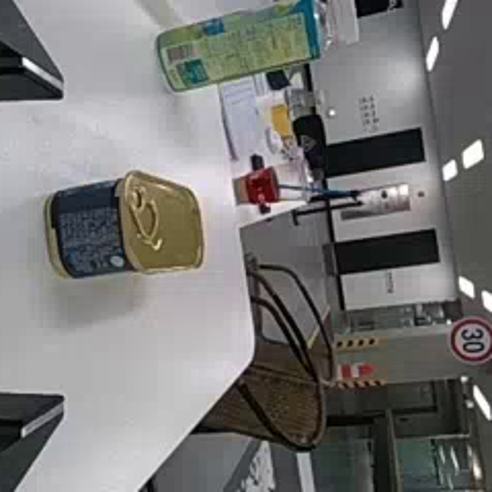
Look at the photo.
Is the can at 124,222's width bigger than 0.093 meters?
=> No.
